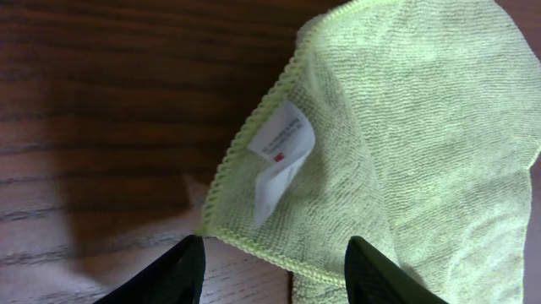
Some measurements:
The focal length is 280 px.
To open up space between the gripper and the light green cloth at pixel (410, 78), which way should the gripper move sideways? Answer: left
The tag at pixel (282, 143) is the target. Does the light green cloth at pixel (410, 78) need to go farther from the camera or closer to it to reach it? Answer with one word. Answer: closer
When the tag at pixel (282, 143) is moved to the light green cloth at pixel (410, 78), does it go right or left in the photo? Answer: right
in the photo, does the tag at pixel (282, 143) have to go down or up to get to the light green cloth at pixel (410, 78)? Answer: up
